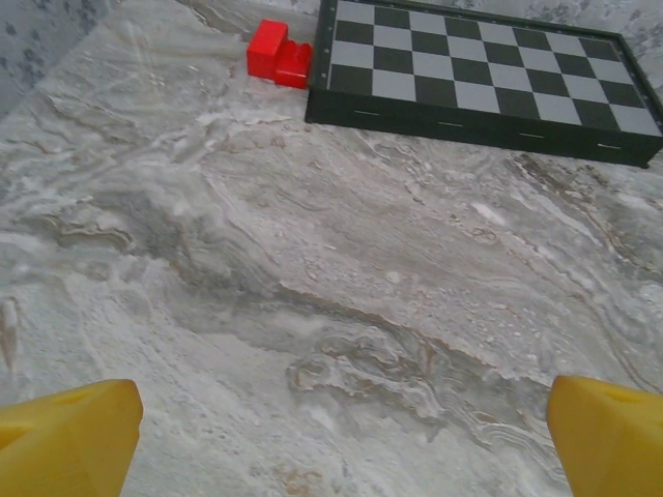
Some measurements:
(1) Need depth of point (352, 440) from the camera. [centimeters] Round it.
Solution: The depth is 25 centimeters.
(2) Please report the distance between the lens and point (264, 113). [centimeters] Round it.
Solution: Approximately 39 centimeters.
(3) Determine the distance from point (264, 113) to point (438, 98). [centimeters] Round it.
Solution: roughly 17 centimeters
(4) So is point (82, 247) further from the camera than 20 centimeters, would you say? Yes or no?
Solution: Yes
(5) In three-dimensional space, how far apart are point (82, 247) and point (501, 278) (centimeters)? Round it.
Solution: Roughly 32 centimeters.
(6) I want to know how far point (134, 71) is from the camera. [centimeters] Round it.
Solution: 41 centimeters or so.
